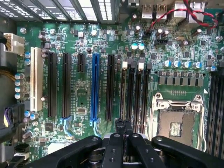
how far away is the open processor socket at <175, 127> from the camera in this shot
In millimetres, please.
About 193 mm.

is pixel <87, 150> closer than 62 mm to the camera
No.

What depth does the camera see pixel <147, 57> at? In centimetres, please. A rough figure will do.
About 19 cm.

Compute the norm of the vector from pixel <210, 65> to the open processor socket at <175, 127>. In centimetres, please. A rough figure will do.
About 10 cm.

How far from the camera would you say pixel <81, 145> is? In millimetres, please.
About 94 mm.

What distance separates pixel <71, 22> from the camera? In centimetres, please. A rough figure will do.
About 19 cm.

